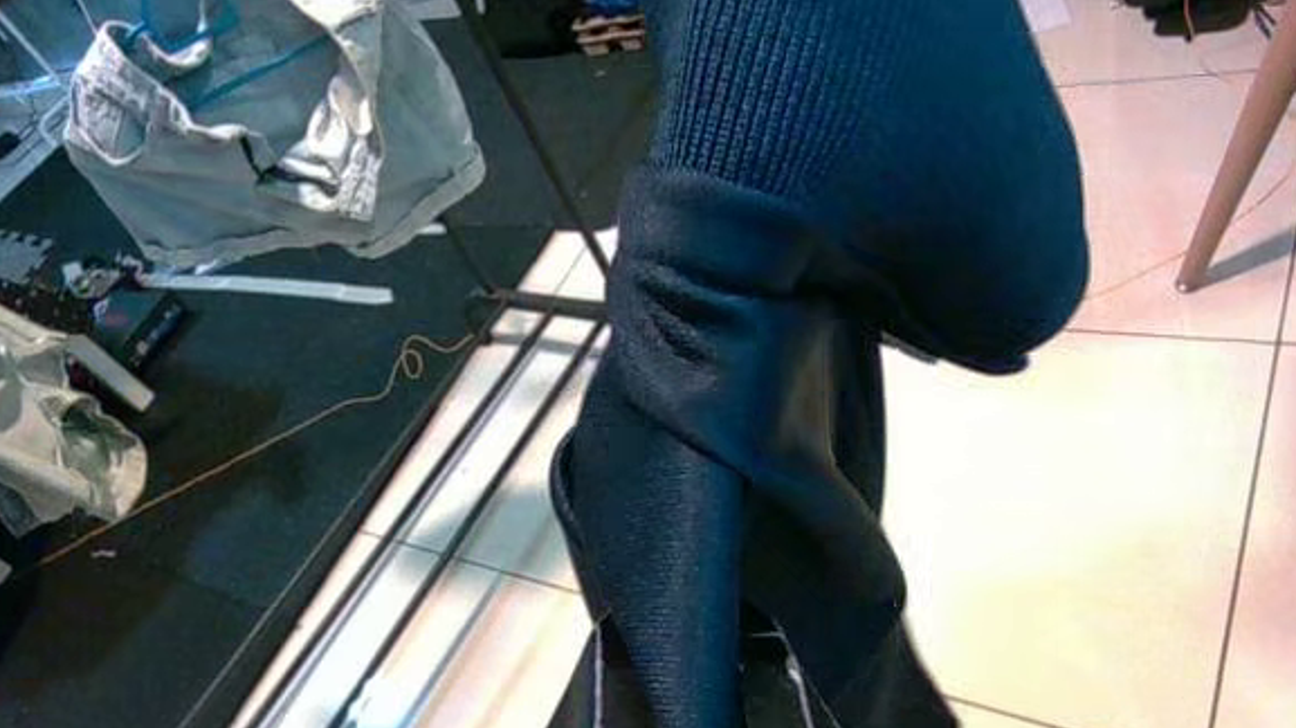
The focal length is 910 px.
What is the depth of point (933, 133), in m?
0.095
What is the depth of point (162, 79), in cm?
79.2
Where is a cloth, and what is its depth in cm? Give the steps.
Location: (221, 160)
Edges: (110, 207), (431, 46)
Span in pixels = sqrt((431 - 110)^2 + (207 - 46)^2) = 359 px
Actual span: about 34.9 cm
Depth = focal length * actual span / span in pixels = 910 * 34.9 / 359 = 88.5 cm
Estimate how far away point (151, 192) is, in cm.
84.5
